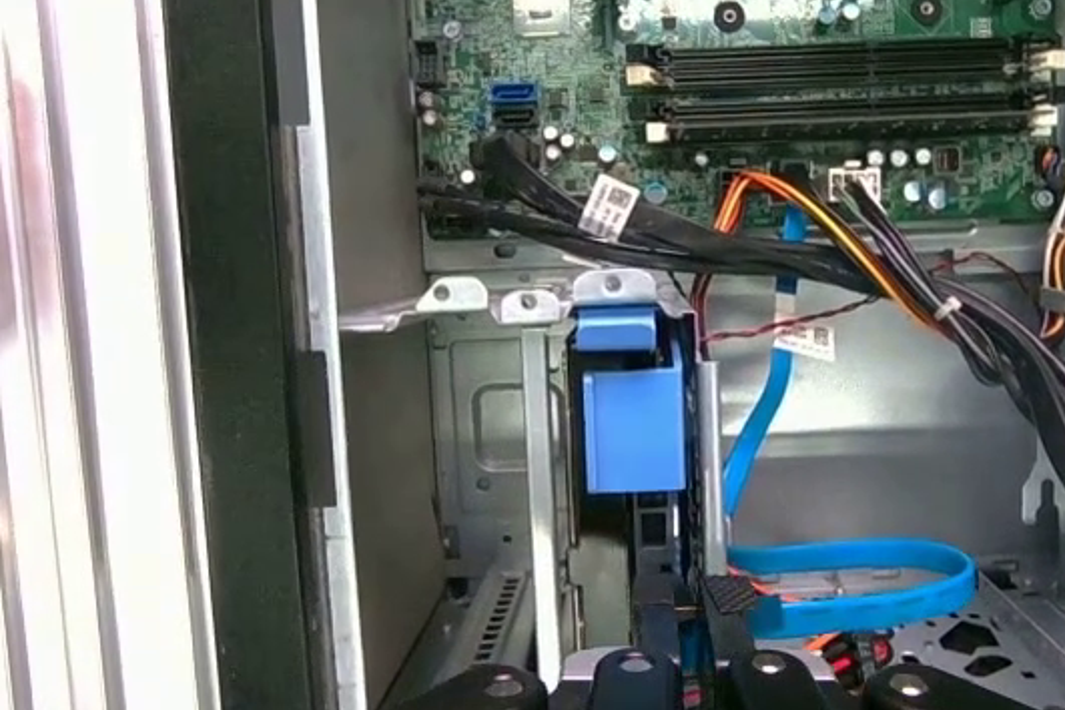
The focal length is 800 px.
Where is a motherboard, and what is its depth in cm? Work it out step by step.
Location: (666, 5)
Endpoints: (412, 20), (1055, 20)
Span in the image = 1055 - 412 = 643 px
Actual span: about 24.5 cm
Depth = focal length * actual span / span in the image = 800 * 24.5 / 643 = 30.5 cm
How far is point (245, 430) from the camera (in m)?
0.153
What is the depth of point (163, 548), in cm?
33.6
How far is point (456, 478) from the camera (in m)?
0.326
